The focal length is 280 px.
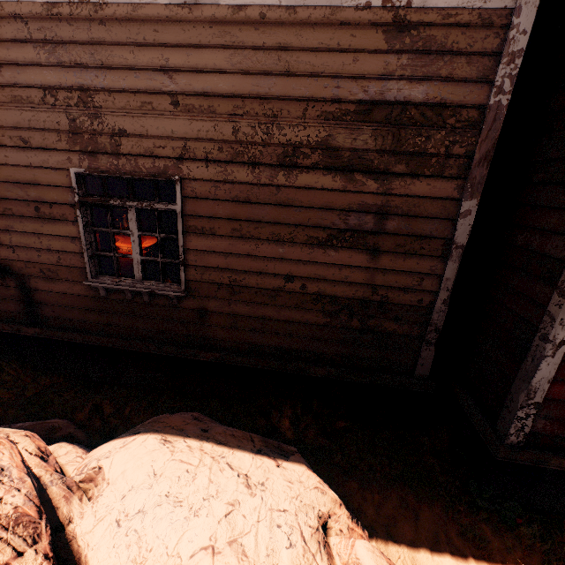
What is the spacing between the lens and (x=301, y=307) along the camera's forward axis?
12.1 feet

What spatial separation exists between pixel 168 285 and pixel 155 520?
2561mm

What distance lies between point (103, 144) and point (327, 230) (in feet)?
9.35

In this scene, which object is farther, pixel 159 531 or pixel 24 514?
pixel 159 531

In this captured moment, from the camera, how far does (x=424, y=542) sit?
2.91 metres

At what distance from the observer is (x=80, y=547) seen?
1895 millimetres

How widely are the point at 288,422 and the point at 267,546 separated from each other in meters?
1.76

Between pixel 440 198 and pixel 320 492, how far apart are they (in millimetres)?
3163

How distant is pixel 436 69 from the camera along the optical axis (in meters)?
2.71

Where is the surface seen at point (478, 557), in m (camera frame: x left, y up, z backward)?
(-1.97, -2.76, -2.84)

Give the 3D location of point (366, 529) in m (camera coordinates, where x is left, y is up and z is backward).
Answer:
(-0.89, -2.60, -2.98)

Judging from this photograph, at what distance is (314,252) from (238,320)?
141cm

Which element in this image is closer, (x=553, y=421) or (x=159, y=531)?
(x=159, y=531)

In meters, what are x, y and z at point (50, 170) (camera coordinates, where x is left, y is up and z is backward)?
(2.91, 1.40, -3.55)

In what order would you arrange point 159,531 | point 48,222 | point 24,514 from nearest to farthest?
point 24,514, point 159,531, point 48,222

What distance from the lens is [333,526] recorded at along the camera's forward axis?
2389 millimetres

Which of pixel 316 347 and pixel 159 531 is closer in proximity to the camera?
pixel 159 531

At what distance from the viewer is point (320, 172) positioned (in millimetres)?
3152

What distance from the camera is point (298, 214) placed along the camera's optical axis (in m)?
3.33

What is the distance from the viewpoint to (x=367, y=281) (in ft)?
11.4

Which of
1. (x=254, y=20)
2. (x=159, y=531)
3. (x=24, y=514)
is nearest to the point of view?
(x=24, y=514)

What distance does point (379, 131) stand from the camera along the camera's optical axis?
116 inches

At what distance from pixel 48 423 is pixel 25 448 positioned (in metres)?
1.28
